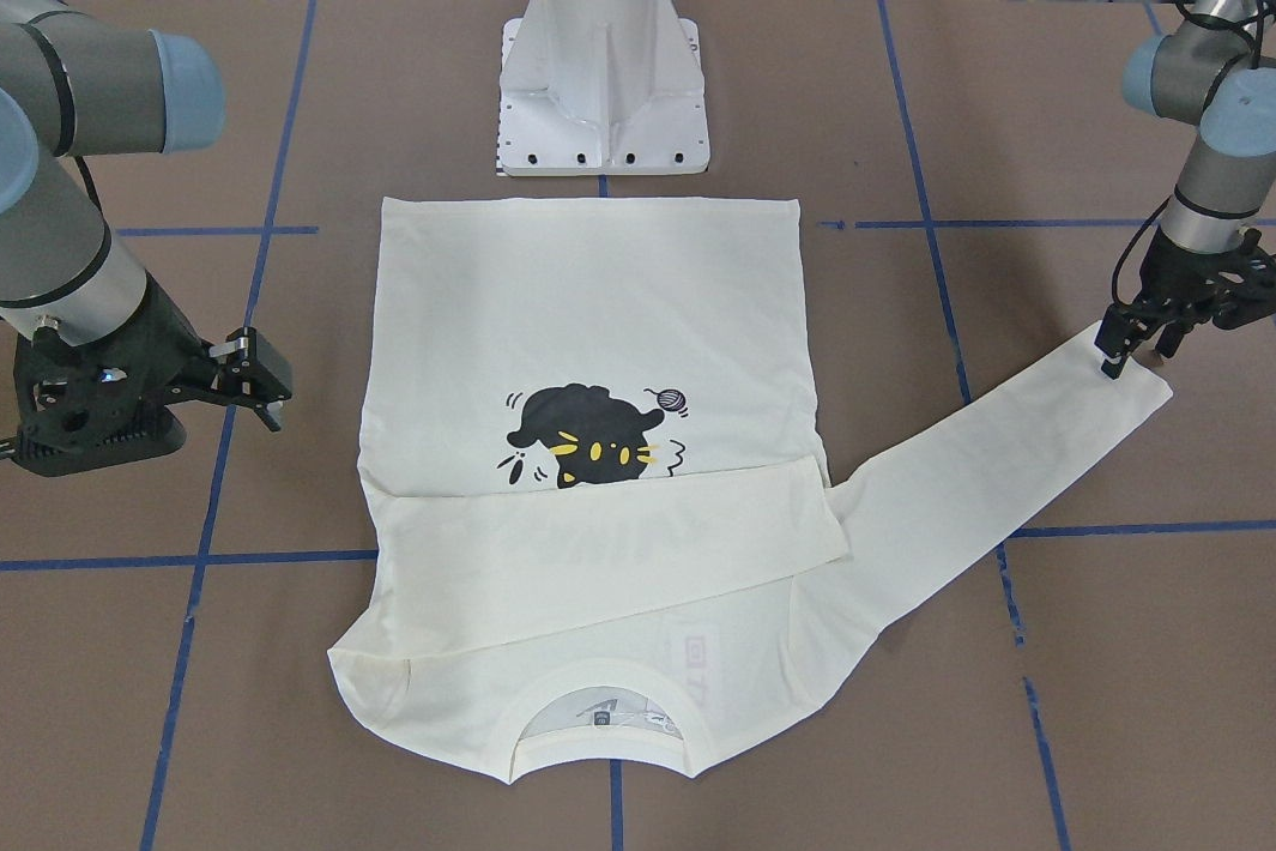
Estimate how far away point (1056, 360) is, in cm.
95.0
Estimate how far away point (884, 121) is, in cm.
109.3
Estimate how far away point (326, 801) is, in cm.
72.8
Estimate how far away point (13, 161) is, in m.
0.387
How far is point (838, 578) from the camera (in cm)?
81.1
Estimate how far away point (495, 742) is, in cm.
74.7
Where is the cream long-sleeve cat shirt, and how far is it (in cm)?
(605, 508), 84.1 cm
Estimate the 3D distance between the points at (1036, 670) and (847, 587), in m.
0.200
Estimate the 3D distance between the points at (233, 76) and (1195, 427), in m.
1.247
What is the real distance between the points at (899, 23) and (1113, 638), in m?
0.879
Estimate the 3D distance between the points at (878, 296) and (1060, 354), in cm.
21.8
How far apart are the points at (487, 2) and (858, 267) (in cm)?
63.4
